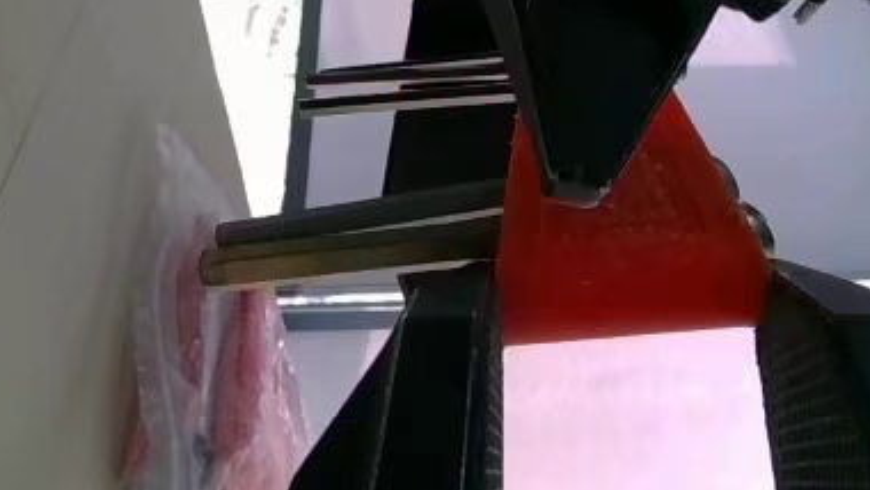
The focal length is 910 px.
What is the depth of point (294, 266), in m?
0.114
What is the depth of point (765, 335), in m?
0.092
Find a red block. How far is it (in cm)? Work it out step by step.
Pixel: (635, 246)
Edge pixels: (503, 226), (742, 206)
Size in the image = √((742 - 503)² + (226 - 206)²) = 240 px
Real size ≈ 2.7 cm
Depth = focal length × real size / size in the image = 910 × 2.7 / 240 = 10.2 cm
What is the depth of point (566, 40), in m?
0.075
